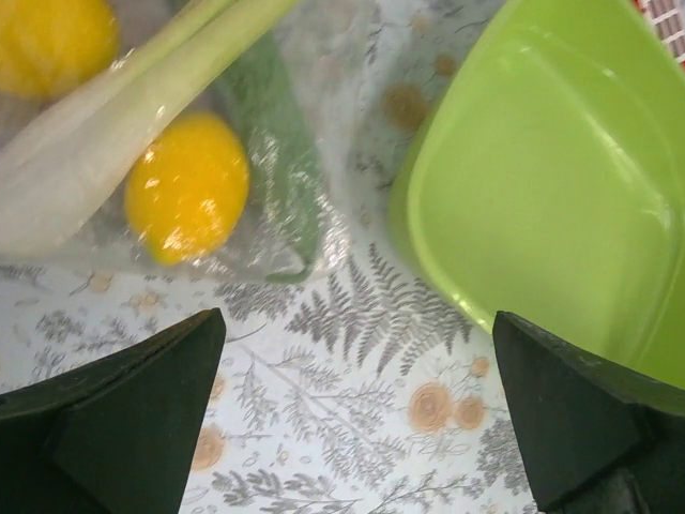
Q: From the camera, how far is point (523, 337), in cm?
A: Around 12.0 cm
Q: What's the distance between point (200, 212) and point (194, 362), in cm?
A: Around 13.7 cm
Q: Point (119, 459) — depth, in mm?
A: Around 88 mm
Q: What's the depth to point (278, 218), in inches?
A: Around 12.4 in
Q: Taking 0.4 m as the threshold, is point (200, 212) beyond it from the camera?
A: No
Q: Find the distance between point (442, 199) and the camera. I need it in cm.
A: Around 36.6 cm
